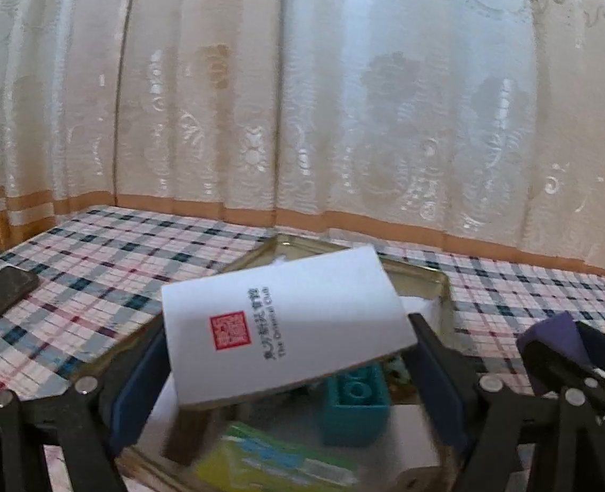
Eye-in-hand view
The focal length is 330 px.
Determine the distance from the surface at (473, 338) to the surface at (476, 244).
approximately 255 mm
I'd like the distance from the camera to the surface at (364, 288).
approximately 106 mm
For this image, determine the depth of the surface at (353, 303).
approximately 103 mm
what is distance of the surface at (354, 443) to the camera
approximately 168 mm
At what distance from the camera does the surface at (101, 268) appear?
approximately 341 mm
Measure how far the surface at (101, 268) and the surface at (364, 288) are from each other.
approximately 354 mm
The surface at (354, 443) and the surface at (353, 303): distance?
approximately 120 mm
